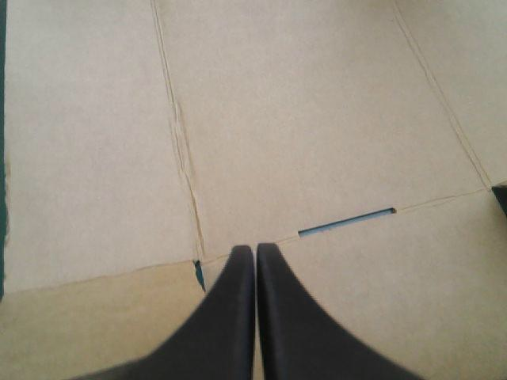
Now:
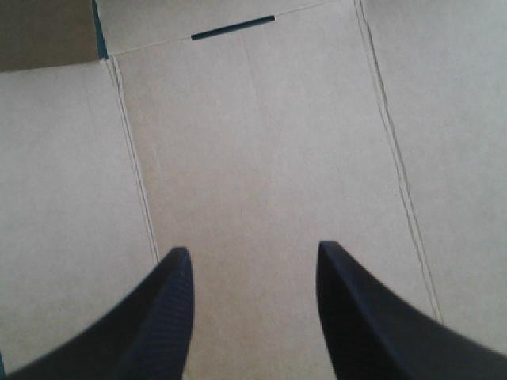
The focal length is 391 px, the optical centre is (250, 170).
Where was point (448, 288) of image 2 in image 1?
[449, 91]
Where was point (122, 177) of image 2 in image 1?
[123, 27]
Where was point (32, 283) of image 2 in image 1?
[27, 116]
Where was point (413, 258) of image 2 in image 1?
[407, 69]
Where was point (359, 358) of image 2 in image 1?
on the gripper
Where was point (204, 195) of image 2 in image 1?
[200, 35]
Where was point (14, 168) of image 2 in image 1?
[23, 26]
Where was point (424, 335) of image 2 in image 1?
on the gripper
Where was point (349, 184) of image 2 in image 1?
[335, 18]
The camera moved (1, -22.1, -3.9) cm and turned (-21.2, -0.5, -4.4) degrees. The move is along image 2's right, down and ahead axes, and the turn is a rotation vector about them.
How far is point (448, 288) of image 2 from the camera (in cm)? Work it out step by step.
Same point in image 1: (449, 91)
Lens distortion: small
Corrected for the turn = (449, 91) rotated by (21.2, 0.5, 4.4) degrees = (497, -61)
Disparity in y = -61 − 288 = -349 px
Pixels from centre = -61 − 170 = -231 px
Depth = (focal length × move down − pixels from centre × move ahead) / disparity = (391 × (-22.1) − (-231) × (-3.9)) / (-349) = (-8641.1 − 900.9) / (-349) = -9542 / (-349) = 27.3 cm
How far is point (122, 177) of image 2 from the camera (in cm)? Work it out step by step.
Same point in image 1: (123, 27)
Lens distortion: small
Corrected for the turn = (123, 27) rotated by (21.2, 0.5, 4.4) degrees = (116, -185)
Disparity in y = -185 − 177 = -362 px
Pixels from centre = -185 − 170 = -355 px
Depth = (focal length × move down − pixels from centre × move ahead) / disparity = (391 × (-22.1) − (-355) × (-3.9)) / (-362) = (-8641.1 − 1384.5) / (-362) = -10025.6 / (-362) = 27.7 cm
